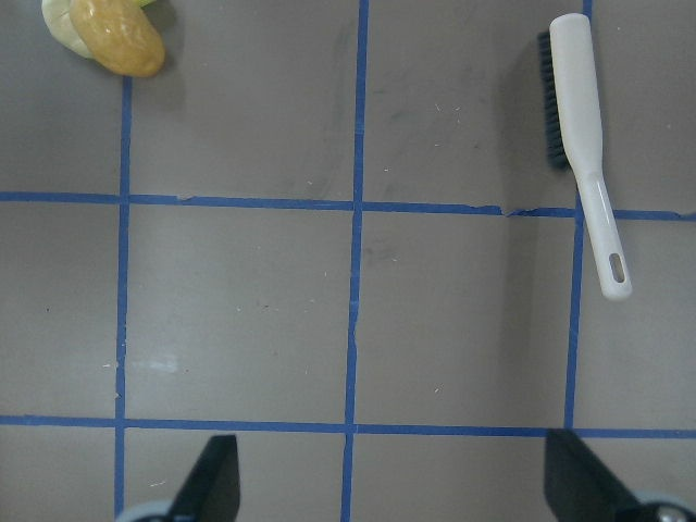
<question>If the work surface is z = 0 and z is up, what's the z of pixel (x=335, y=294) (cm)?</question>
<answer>0.0 centimetres</answer>
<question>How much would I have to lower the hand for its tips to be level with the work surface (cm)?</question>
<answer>37.6 centimetres</answer>
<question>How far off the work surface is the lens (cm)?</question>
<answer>53.3 centimetres</answer>
